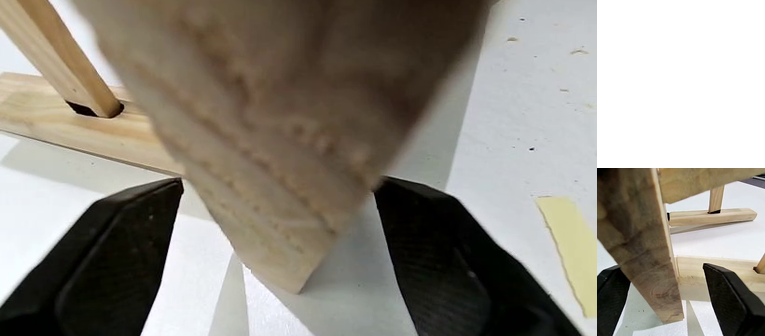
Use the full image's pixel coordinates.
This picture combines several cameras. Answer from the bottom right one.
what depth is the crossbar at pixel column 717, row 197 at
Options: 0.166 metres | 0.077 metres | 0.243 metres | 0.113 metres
0.243 metres
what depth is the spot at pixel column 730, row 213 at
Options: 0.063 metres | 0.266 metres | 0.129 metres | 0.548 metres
0.266 metres
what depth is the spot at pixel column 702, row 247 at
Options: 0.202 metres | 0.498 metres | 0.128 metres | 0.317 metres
0.202 metres
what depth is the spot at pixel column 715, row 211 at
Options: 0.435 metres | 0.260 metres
0.260 metres
